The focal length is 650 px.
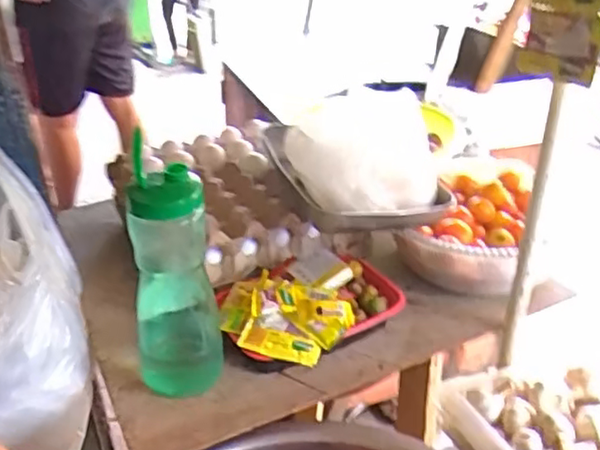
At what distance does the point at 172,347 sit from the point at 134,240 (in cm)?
14.0

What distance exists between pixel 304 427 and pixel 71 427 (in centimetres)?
26.1

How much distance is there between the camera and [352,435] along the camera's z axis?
67.6 centimetres

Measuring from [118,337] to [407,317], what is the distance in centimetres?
36.6

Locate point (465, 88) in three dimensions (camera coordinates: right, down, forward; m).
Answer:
(0.313, -0.259, 1.233)

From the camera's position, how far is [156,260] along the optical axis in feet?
2.07

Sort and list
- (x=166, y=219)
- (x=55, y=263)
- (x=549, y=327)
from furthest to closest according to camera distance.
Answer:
(x=549, y=327) → (x=55, y=263) → (x=166, y=219)

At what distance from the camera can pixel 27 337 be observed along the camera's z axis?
0.65 meters

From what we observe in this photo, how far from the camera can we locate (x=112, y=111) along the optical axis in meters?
2.22

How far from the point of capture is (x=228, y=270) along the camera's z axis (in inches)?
32.01

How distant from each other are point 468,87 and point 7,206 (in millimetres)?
829

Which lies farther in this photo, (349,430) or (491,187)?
(491,187)

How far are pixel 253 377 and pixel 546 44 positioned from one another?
454 mm

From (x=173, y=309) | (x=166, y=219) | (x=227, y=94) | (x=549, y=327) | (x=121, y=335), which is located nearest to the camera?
(x=166, y=219)

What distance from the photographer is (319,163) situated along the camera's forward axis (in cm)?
82.0

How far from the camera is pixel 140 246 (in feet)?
2.04

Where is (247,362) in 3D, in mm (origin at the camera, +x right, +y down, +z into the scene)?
(-60, 155, 728)

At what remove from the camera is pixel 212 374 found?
26.10 inches

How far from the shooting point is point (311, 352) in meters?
0.69

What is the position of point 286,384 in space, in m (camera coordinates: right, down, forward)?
(-0.015, 0.178, 0.723)

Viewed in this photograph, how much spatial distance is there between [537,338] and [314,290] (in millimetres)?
470

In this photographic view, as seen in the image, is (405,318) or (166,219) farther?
(405,318)

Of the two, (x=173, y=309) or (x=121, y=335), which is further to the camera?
(x=121, y=335)
